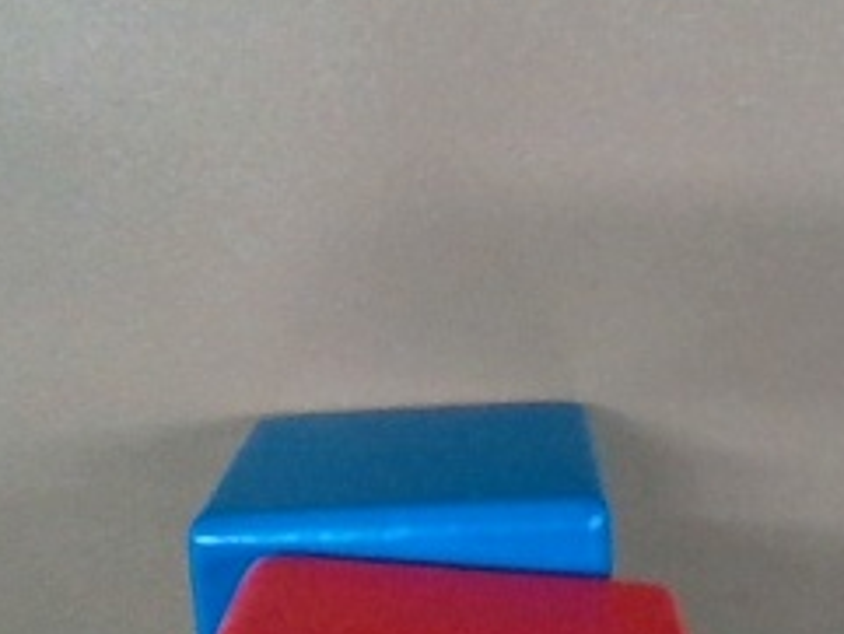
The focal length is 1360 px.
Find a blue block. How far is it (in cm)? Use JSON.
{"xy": [450, 485], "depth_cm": 17.1}
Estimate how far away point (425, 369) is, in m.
0.204
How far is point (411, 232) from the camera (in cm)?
19.9
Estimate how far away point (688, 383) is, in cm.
20.5
